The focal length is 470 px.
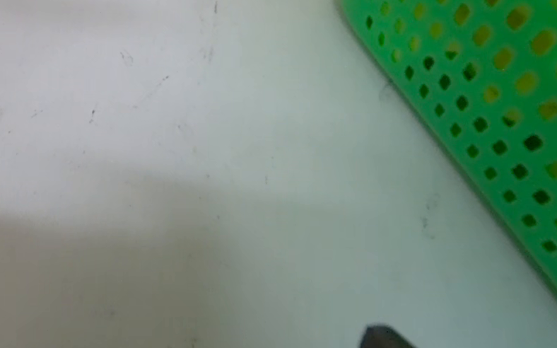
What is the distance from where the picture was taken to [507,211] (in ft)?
0.577

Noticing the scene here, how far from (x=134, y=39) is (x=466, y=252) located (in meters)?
0.130

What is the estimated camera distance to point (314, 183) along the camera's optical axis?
0.176 metres

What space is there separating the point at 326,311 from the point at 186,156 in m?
0.061

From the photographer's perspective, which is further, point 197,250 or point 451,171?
point 451,171

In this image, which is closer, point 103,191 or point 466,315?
point 103,191

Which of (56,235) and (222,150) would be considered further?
(222,150)

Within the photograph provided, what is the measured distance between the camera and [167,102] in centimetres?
17.1

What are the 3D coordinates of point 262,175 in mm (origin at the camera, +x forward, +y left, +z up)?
(171, 7, 0)

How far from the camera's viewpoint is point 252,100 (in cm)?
18.1

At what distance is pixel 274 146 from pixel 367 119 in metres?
0.037

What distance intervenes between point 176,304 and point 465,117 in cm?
10.4

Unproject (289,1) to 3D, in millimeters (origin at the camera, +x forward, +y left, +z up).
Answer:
(203, -4, 68)

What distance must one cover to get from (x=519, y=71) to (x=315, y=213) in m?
0.067

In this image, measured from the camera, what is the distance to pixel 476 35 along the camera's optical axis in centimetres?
15.3

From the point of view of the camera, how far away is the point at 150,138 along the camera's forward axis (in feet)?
0.539

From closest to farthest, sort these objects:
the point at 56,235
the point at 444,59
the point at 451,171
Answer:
the point at 56,235 → the point at 444,59 → the point at 451,171

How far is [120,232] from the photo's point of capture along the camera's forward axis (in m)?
0.151

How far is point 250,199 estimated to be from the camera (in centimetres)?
16.7

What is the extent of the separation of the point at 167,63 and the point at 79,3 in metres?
0.046

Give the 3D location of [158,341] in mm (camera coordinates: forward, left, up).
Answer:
(144, 36, -46)

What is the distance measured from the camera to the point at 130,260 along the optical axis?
0.488 ft

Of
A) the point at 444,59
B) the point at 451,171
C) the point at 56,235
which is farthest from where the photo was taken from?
the point at 451,171
